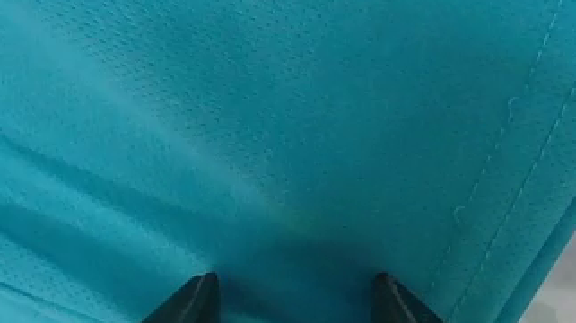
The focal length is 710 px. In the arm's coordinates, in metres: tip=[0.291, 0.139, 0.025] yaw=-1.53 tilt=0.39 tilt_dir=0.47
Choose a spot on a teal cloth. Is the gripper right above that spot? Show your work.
Teal cloth: pixel (52, 61)
Going straight down, the gripper lands at: (298, 274)
Gap right in the picture: about -0.050 m
Gap up in the picture: about 0.045 m
Picture right, in the arm's axes = (cos(yaw), sin(yaw)) = (cos(-1.53), sin(-1.53)) = (0.041, -0.999)
Picture up, in the arm's axes = (-sin(yaw), cos(yaw)) = (0.999, 0.041)
Move = gap right * picture right + gap up * picture up = -0.050 * (0.041, -0.999) + 0.045 * (0.999, 0.041) = (0.043, 0.052) m
Target = tip + move = (0.291, 0.139) + (0.043, 0.052) = (0.334, 0.191) m
Distance to move = sqrt(0.043^2 + 0.052^2) = 0.067 m
Lined up (within 0.02 m)? 0.067 >= 0.02, so no
